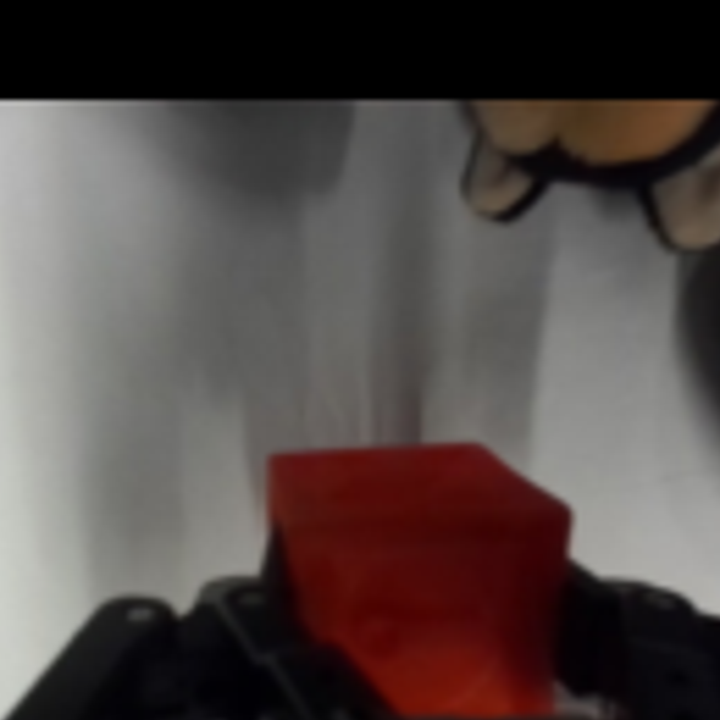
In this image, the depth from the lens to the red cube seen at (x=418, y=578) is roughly 121 mm.
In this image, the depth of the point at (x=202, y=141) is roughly 204 mm.
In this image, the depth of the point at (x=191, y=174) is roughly 204 mm.
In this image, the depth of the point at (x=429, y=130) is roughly 214 mm.
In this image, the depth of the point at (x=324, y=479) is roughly 144 mm.
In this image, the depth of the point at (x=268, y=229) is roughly 210 mm.
